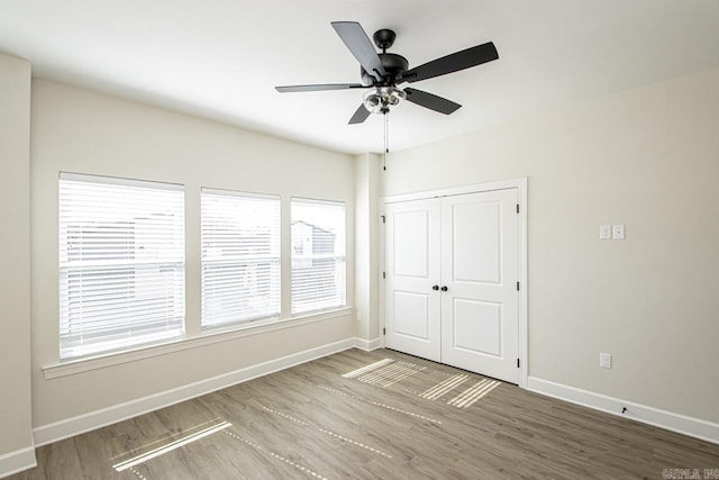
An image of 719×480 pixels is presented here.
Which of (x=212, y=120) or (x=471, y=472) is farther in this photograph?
(x=212, y=120)

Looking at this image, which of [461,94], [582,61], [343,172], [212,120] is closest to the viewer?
[582,61]

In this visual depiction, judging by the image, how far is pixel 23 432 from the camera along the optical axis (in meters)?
2.39

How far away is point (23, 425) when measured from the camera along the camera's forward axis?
2.39 meters

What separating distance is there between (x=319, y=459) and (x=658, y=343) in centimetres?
280

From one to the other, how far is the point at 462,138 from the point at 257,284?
287cm

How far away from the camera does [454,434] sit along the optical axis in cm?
276

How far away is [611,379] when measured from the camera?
10.1ft

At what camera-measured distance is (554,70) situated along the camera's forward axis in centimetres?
260

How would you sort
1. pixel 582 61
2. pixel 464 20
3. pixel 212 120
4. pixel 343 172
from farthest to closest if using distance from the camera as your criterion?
pixel 343 172, pixel 212 120, pixel 582 61, pixel 464 20

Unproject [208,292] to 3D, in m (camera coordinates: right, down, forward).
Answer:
(-1.52, 0.53, 3.58)

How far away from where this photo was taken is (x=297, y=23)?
2051 millimetres

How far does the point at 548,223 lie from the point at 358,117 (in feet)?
6.97

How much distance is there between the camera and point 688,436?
268 cm

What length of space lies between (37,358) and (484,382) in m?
3.92

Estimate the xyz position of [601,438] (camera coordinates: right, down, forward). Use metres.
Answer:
(1.82, 1.49, 2.67)

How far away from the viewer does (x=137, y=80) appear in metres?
2.72

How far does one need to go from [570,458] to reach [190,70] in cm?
383

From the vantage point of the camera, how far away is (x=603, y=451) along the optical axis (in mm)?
2520

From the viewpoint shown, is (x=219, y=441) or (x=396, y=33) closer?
(x=396, y=33)

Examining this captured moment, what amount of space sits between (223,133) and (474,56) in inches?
108

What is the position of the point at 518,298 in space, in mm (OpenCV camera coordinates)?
(1635, 601, 3652)

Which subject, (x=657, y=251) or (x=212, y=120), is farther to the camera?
(x=212, y=120)
